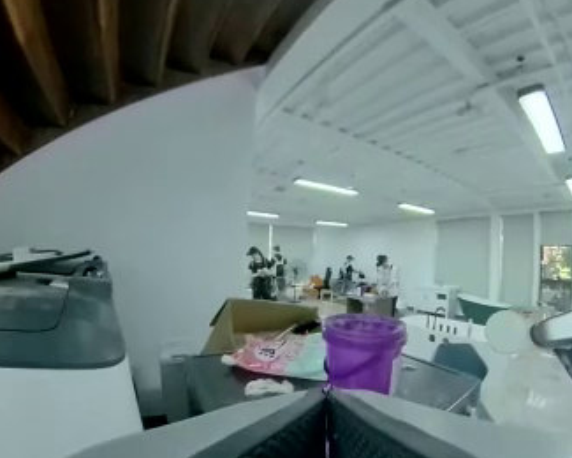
So how far away from us is point column 426, row 238 in this picture? In centimetres, please.
Answer:
552
Which is at a greater distance from the camera, point column 233, row 372 or point column 462, row 360?
Answer:
point column 462, row 360
Tell me the distance from the viewpoint to point column 120, row 344. In centimetres, please.
Answer:
41
In this image, is point column 273, row 46 over 70 centimeters away from the camera? Reply YES or NO.
Answer:
YES
